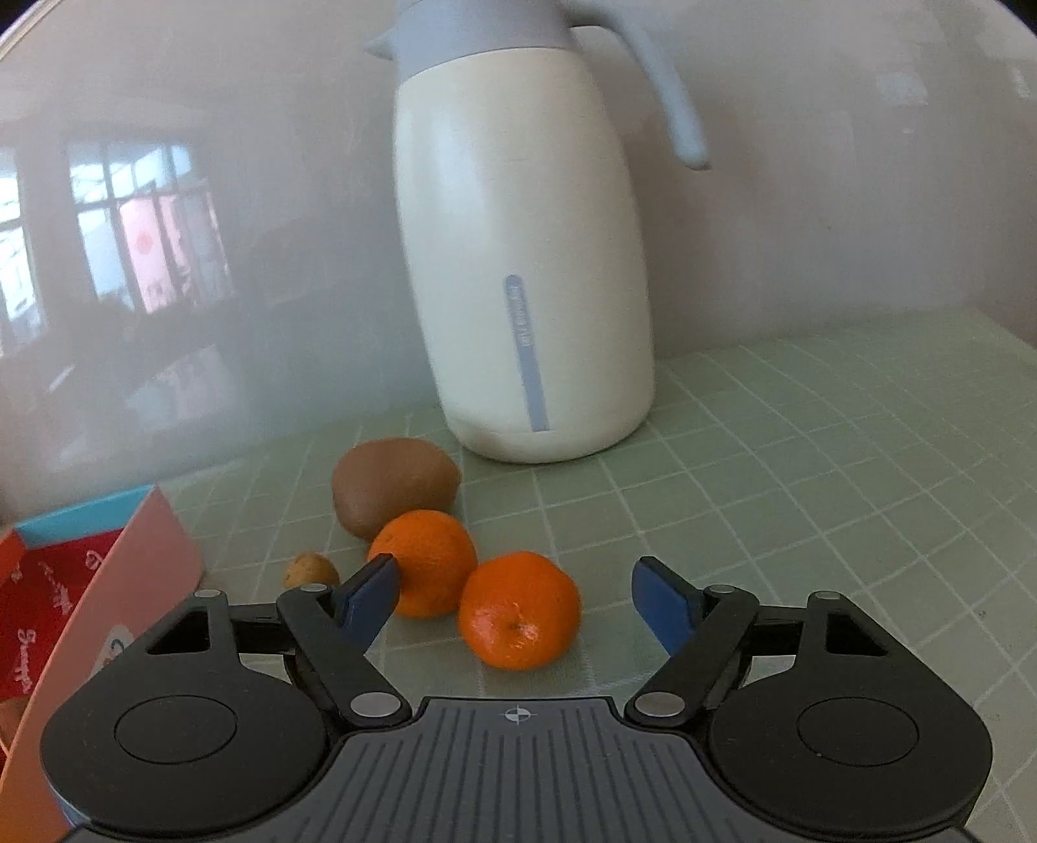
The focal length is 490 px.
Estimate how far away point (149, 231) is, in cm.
27.3
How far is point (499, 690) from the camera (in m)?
0.147
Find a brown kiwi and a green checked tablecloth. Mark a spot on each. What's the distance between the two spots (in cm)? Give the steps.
Brown kiwi: at (395, 487), depth ~ 20.9 cm
Green checked tablecloth: at (778, 492), depth ~ 20.1 cm
Gap in the image plane ~ 17.4 cm
Depth gap = 20.9 - 20.1 = 0.8 cm
Distance = sqrt(gap in the image plane**2 + depth gap**2) = sqrt(17.4**2 + 0.8**2) = 17.4 cm
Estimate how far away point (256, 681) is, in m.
0.061
